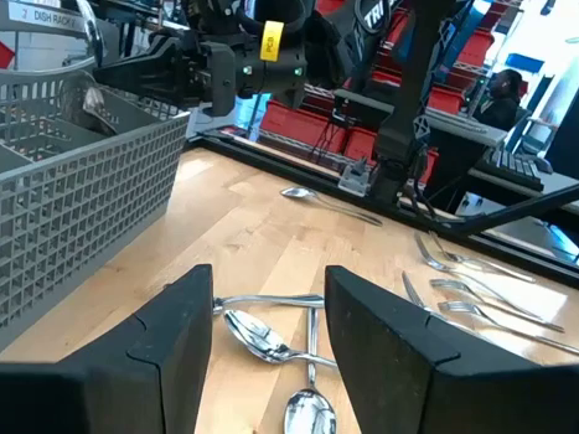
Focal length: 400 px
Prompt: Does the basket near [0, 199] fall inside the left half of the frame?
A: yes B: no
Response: A

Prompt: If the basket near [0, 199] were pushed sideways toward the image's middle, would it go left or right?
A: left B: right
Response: B

